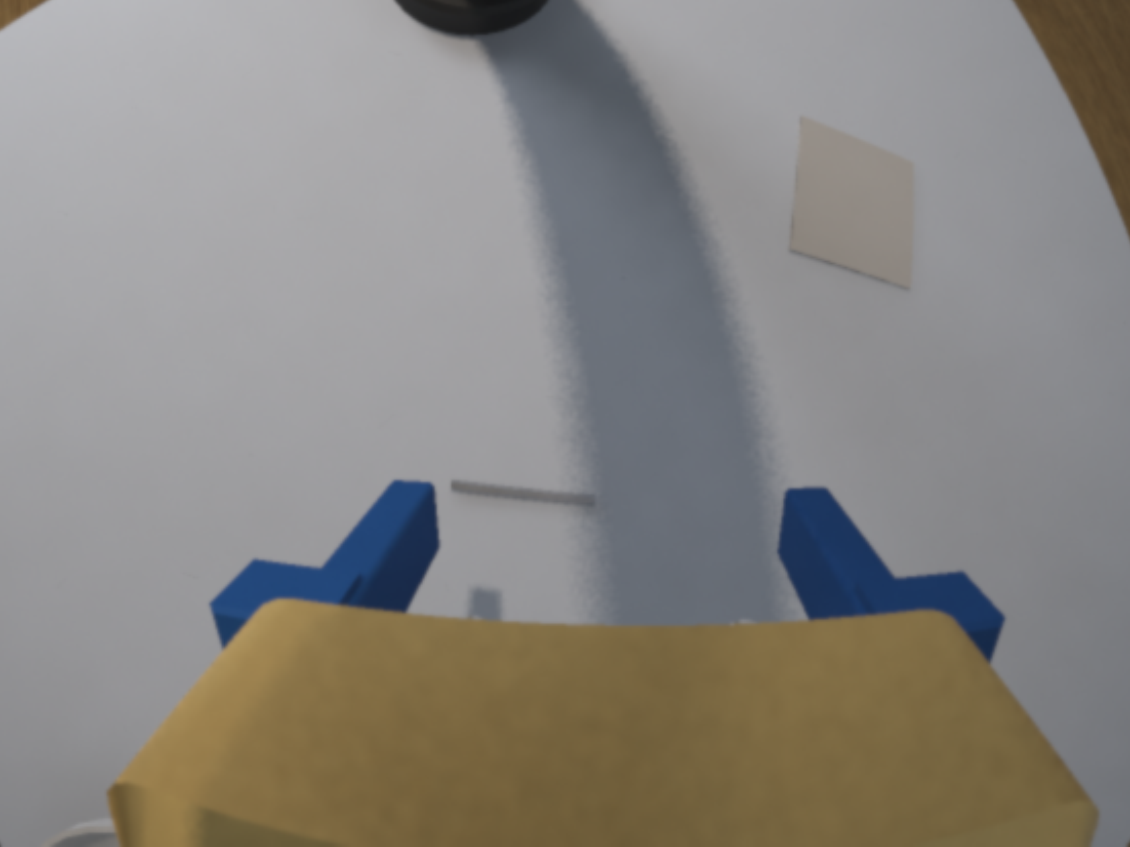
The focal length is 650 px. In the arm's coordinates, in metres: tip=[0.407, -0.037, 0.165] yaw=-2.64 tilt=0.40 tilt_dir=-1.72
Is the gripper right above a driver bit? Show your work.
Driver bit: at (521, 493)
Where the gripper would land: (531, 480)
Gap right in the picture ≈ -0.004 m
Gap up in the picture ≈ -0.006 m
Picture right, in the arm's axes = (cos(yaw), sin(yaw)) = (cos(-2.64), sin(-2.64)) = (-0.877, -0.481)
Picture up, in the arm's axes = (-sin(yaw), cos(yaw)) = (0.481, -0.877)
Move = gap right · picture right + gap up · picture up = -0.004 · (-0.877, -0.481) + (-0.006) · (0.481, -0.877) = (0.001, 0.007) m
Target = tip + move = (0.407, -0.037) + (0.001, 0.007) = (0.408, -0.030) m
Length of the move = √(0.001² + 0.007²) = 0.007 m
Lined up (within 0.02 m)? 0.007 < 0.02, so yes
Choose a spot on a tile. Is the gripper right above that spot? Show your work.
Tile: at (852, 204)
Where the gripper would land: (531, 480)
Gap right in the picture ≈ 0.167 m
Gap up in the picture ≈ 0.144 m
Picture right, in the arm's axes = (cos(yaw), sin(yaw)) = (cos(-2.64), sin(-2.64)) = (-0.877, -0.481)
Picture up, in the arm's axes = (-sin(yaw), cos(yaw)) = (0.481, -0.877)
Move = gap right · picture right + gap up · picture up = 0.167 · (-0.877, -0.481) + 0.144 · (0.481, -0.877) = (-0.077, -0.207) m
Target = tip + move = (0.407, -0.037) + (-0.077, -0.207) = (0.330, -0.244) m
Length of the move = √((-0.077)² + (-0.207)²) = 0.221 m
Lined up (within 0.02 m)? 0.221 ≥ 0.02, so no
